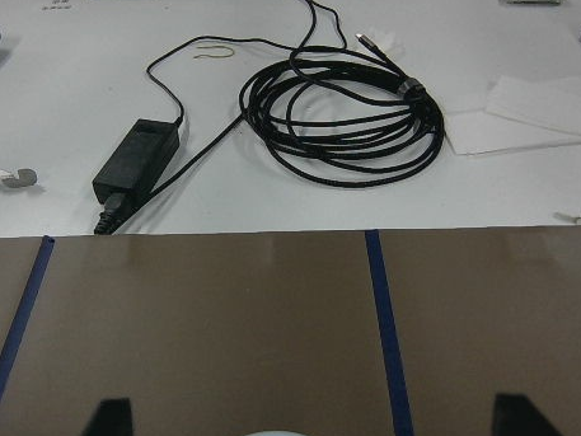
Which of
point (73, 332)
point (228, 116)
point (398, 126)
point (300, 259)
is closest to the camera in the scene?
point (73, 332)

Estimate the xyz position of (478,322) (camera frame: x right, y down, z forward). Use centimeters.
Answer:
(11.7, 6.5, 37.5)

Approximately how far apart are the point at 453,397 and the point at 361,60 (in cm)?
50.7

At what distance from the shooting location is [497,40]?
0.765m

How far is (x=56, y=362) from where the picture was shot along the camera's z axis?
1.188ft

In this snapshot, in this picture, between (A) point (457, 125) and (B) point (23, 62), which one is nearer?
(A) point (457, 125)

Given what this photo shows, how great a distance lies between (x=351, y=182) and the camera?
1.903ft

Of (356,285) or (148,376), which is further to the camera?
(356,285)

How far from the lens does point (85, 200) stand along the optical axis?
22.71 inches

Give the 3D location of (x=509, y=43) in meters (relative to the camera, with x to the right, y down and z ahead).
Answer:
(0.278, -0.222, 0.756)

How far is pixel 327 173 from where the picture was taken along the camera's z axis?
1.950 feet

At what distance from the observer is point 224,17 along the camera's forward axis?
0.847m

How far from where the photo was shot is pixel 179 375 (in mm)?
355

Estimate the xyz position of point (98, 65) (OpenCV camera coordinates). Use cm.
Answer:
(-25.2, -20.1, 76.2)

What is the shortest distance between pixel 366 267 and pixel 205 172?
25.2 centimetres

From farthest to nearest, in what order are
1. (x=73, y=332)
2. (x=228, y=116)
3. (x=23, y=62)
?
1. (x=23, y=62)
2. (x=228, y=116)
3. (x=73, y=332)

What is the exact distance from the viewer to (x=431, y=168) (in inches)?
23.42

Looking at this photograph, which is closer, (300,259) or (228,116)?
(300,259)

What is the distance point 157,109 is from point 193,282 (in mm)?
343

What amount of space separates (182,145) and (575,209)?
392 mm

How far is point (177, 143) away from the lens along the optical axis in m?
0.621

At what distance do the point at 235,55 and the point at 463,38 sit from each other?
0.297 m

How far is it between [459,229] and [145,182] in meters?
0.297
